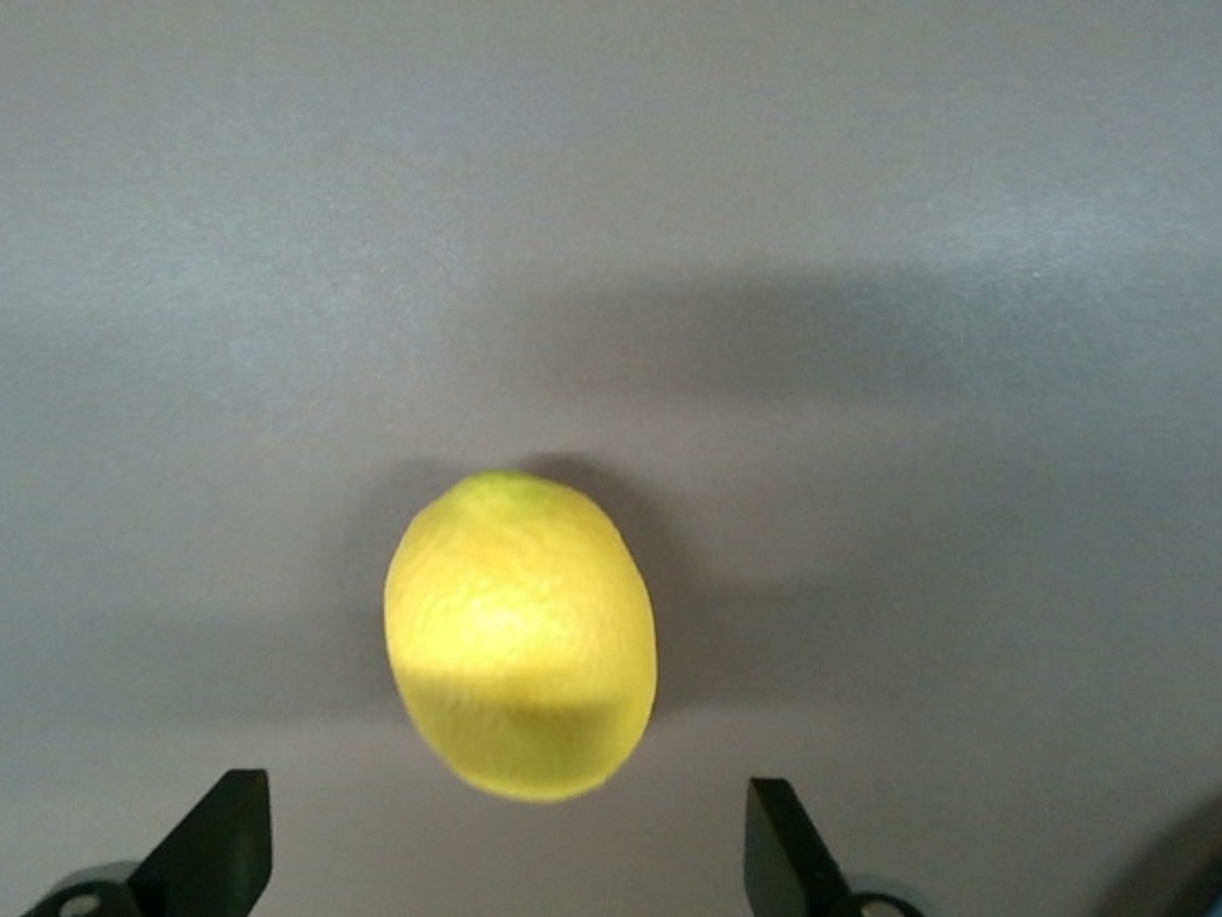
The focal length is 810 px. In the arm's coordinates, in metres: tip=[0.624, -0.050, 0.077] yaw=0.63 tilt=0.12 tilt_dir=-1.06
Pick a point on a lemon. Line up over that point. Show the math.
Lemon: pixel (519, 604)
Where the gripper would land: (514, 777)
Offset right in the image ≈ 0.001 m
Offset up in the image ≈ 0.041 m
Image right, in the arm's axes = (cos(yaw), sin(yaw)) = (cos(0.63), sin(0.63)) = (0.808, 0.589)
Image up, in the arm's axes = (-sin(yaw), cos(yaw)) = (-0.589, 0.808)
Move = offset right × image right + offset up × image up = 0.001 × (0.808, 0.589) + 0.041 × (-0.589, 0.808) = (-0.023, 0.034) m
Goal = tip + move = (0.624, -0.050) + (-0.023, 0.034) = (0.601, -0.016) m
Distance to move = √((-0.023)² + 0.034²) = 0.041 m
Lined up already (within 0.02 m)? 0.041 ≥ 0.02, so no
